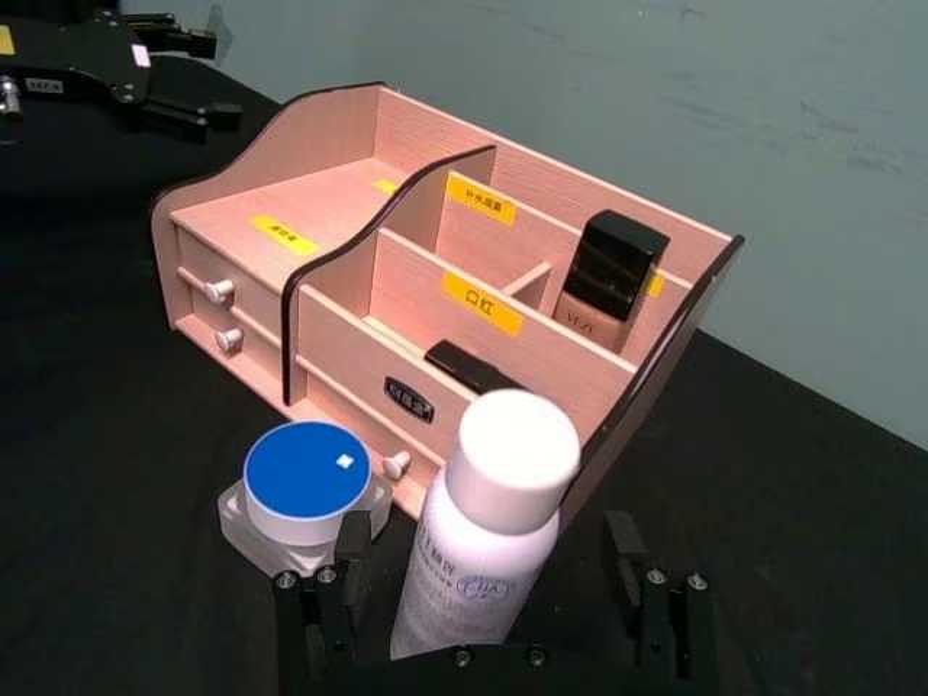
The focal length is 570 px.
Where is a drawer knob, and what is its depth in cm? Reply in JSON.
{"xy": [218, 293], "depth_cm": 31.6}
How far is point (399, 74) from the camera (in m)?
0.608
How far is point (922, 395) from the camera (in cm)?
42.7
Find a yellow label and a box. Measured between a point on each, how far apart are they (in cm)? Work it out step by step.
Yellow label: at (479, 300), depth ≈ 29.3 cm
Box: at (379, 228), depth ≈ 31.5 cm
Difference across the image ≈ 6.9 cm
Depth difference = 31.5 - 29.3 = 2.2 cm
Distance = sqrt(difference across the image^2 + depth difference^2) = sqrt(6.9^2 + 2.2^2) = 7.2 cm
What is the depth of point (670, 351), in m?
0.277
